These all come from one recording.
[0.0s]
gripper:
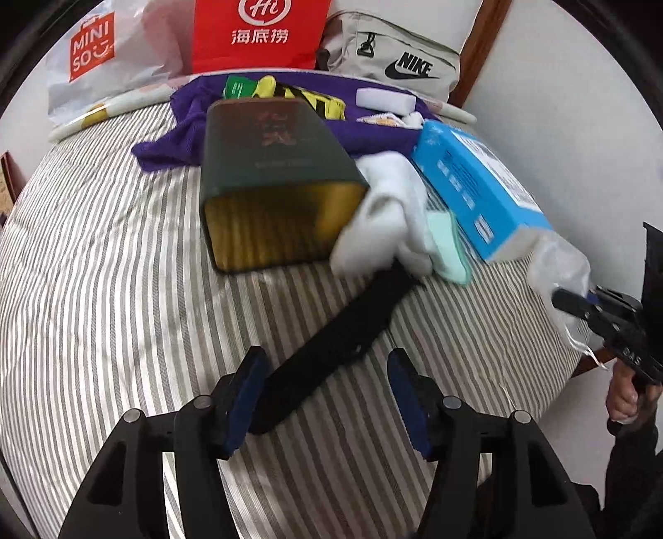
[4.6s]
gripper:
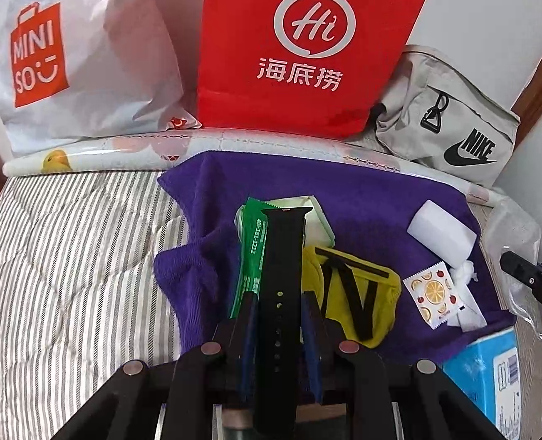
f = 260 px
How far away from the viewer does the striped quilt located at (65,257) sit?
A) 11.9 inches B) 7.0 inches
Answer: B)
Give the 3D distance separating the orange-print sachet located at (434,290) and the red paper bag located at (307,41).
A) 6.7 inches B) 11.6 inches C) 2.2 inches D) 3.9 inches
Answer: B)
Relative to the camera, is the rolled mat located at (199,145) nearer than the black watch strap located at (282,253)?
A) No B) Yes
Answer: A)
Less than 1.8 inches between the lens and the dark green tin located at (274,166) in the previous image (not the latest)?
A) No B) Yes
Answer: A)
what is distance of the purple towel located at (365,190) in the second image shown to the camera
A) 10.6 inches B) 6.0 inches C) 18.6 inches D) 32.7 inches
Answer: A)
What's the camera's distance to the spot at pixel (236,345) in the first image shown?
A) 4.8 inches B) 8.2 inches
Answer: A)
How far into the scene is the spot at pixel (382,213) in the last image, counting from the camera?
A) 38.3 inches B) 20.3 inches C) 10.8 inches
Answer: C)
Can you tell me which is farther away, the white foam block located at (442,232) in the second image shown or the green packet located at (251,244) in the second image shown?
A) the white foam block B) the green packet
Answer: A)
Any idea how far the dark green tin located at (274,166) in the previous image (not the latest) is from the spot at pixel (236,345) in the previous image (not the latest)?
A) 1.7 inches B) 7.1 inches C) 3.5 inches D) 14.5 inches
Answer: C)
